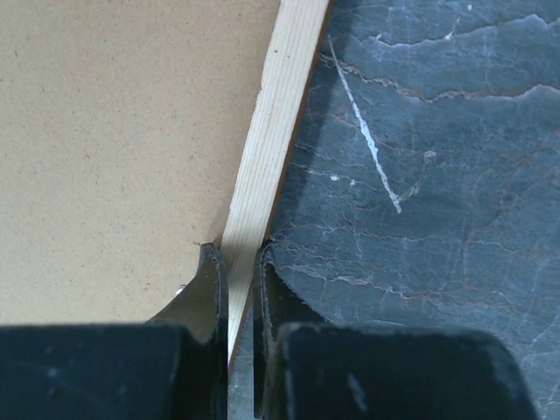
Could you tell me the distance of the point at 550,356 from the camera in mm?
156

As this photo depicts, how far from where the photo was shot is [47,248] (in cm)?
16.4

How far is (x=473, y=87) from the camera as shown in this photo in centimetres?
13.5

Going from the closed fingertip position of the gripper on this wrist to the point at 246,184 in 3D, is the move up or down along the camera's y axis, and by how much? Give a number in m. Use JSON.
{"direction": "up", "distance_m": 0.027}

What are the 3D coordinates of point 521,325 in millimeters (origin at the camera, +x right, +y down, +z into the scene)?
(94, 45, 155)

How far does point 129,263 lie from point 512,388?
0.15m

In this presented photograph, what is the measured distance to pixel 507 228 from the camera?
14.6cm

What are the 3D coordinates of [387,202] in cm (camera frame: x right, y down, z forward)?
(4.1, -0.3, 14.9)

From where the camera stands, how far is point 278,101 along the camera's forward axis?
133mm

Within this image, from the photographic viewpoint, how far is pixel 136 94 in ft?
0.47

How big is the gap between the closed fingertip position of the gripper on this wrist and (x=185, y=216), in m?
0.03

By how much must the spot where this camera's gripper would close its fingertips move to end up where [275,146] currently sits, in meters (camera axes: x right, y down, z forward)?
(0.013, -0.040, -0.013)

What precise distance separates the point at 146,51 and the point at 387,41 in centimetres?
8.7

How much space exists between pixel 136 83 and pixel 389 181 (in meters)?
0.10

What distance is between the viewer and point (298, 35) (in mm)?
128

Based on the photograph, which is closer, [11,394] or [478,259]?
[11,394]

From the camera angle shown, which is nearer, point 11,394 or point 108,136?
point 11,394

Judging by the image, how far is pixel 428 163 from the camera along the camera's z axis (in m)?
0.14

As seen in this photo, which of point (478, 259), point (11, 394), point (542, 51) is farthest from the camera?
point (478, 259)

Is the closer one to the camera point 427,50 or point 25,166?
point 427,50

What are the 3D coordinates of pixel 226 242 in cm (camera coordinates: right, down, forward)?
(-2.0, 1.2, 14.1)

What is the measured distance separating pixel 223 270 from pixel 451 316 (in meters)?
0.10

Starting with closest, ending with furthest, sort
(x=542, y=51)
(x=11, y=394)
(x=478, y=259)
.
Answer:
1. (x=11, y=394)
2. (x=542, y=51)
3. (x=478, y=259)

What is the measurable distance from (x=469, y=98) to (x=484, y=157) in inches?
0.84

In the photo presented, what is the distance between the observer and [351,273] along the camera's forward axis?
6.23 inches

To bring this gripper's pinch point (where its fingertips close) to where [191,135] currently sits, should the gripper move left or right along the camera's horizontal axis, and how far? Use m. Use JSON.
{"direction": "left", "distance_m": 0.020}
